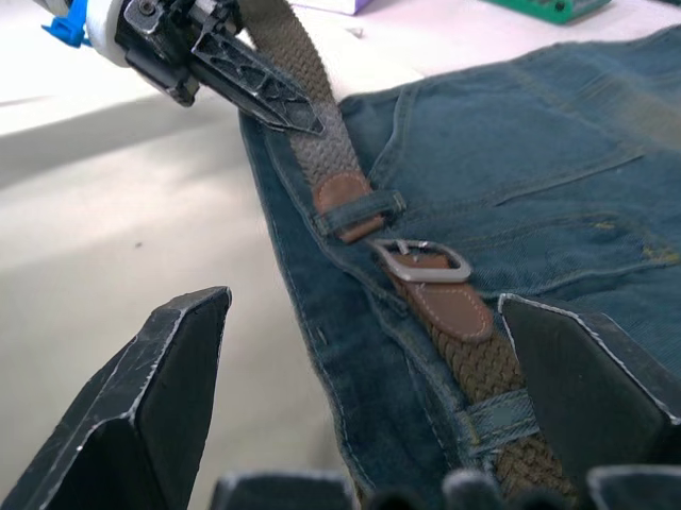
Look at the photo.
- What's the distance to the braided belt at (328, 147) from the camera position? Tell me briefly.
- Maybe 24.1 cm.
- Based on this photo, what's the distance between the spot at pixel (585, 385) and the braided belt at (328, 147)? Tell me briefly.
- About 19.5 cm.
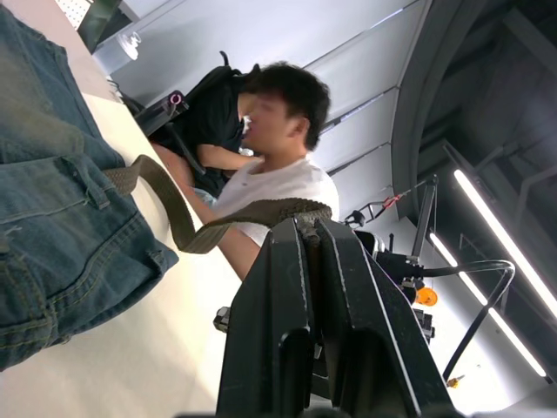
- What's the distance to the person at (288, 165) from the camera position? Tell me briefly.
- Maybe 92.3 cm.
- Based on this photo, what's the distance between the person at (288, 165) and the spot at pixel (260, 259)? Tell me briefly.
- About 85.6 cm.
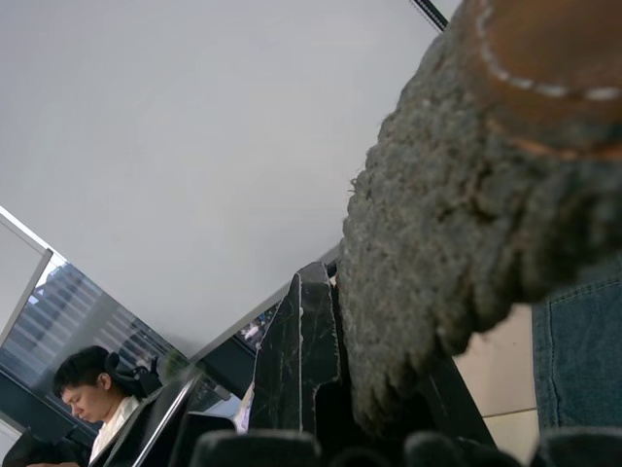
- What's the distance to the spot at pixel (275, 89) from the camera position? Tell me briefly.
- Maybe 76.7 cm.
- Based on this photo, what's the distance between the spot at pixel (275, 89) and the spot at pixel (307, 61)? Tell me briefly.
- About 8.9 cm.
